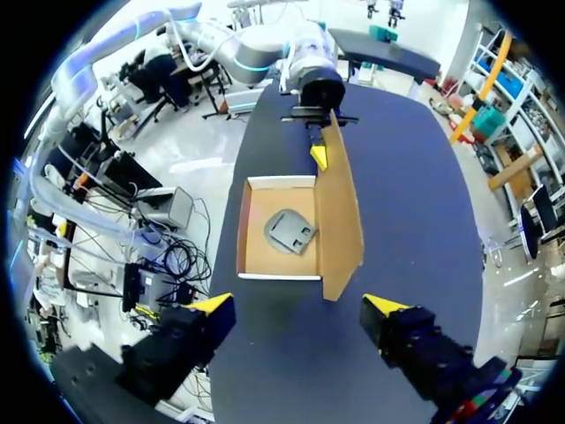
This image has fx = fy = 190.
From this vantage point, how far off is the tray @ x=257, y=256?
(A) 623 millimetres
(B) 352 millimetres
(B)
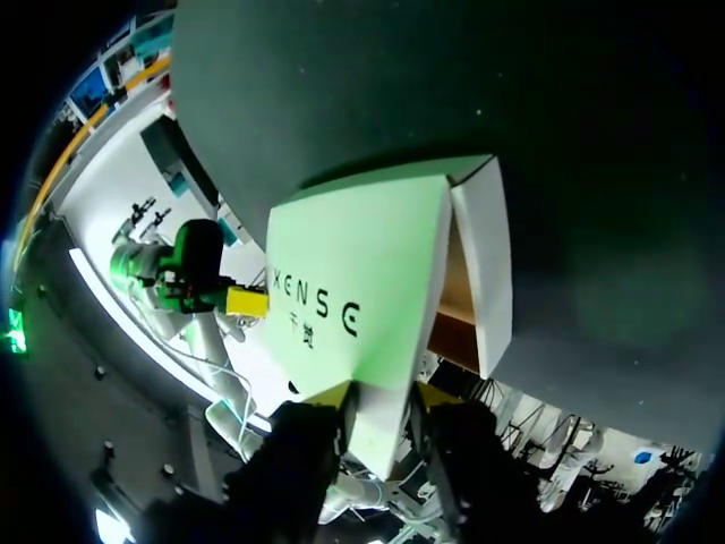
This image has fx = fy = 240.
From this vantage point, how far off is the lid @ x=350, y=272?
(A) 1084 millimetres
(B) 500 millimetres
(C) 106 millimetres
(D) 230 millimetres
(C)
